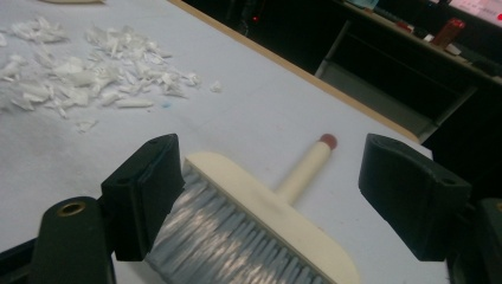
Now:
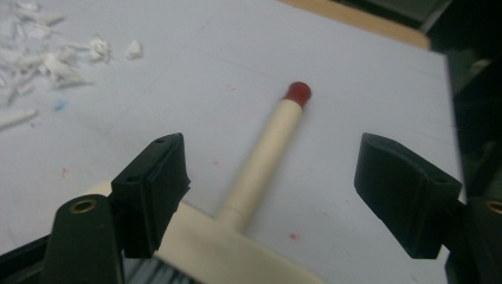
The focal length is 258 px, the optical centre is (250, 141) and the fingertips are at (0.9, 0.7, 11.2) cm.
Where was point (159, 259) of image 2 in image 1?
[236, 204]
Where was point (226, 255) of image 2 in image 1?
[282, 214]
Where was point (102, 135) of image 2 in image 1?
[192, 130]
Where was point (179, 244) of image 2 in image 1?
[251, 197]
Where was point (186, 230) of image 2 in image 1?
[256, 191]
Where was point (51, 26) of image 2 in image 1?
[164, 58]
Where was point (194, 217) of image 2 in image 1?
[260, 187]
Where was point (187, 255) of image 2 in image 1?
[257, 205]
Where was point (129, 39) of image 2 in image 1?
[213, 79]
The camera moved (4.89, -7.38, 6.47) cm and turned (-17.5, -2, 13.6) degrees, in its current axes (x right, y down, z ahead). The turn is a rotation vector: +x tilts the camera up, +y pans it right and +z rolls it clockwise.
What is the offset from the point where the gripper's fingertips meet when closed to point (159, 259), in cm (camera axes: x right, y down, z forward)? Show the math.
In image 1: (236, 204)
Lens distortion: small
Without the rotation = (236, 204) rotated by (17.5, 2, -13.6) degrees = (251, 125)
Parallax in y = 125 - 259 = -134 px
Pixels from centre = 125 - 141 = -16 px
Depth = (focal length * move down - pixels from centre * move ahead) / parallax = (258 * (-7.38) - (-16) * 6.47) / (-134) = (-1904.04 - (-103.52)) / (-134) = -1800.52 / (-134) = 13.4 cm
Right of the camera = (x - centre x) * depth / focal length = (159 - 250) * 13.4 / 258 = -4.7 cm
Down from the camera = (y - centre y) * depth / focal length = (259 - 141) * 13.4 / 258 = 6.1 cm
Offset = (right, down, depth) - fingertips = (-4.7, 6.1, 13.4) - (0.9, 0.7, 11.2) = (-5.6, 5.4, 2.2) cm
Between the fingers? no
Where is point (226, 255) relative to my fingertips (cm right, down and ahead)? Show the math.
In image 1: (282, 214)
Lens distortion: small
Without the rotation = (282, 214) rotated by (17.5, 2, -13.6) degrees = (297, 124)
Parallax in y = 124 - 255 = -131 px
Pixels from centre = 124 - 141 = -17 px
Depth = (focal length * move down - pixels from centre * move ahead) / parallax = (258 * (-7.38) - (-17) * 6.47) / (-131) = (-1904.04 - (-109.99)) / (-131) = -1794.05 / (-131) = 13.7 cm
Right of the camera = (x - centre x) * depth / focal length = (226 - 250) * 13.7 / 258 = -1.3 cm
Down from the camera = (y - centre y) * depth / focal length = (255 - 141) * 13.7 / 258 = 6.1 cm
Offset = (right, down, depth) - fingertips = (-1.3, 6.1, 13.7) - (0.9, 0.7, 11.2) = (-2.2, 5.4, 2.5) cm
Between the fingers? no
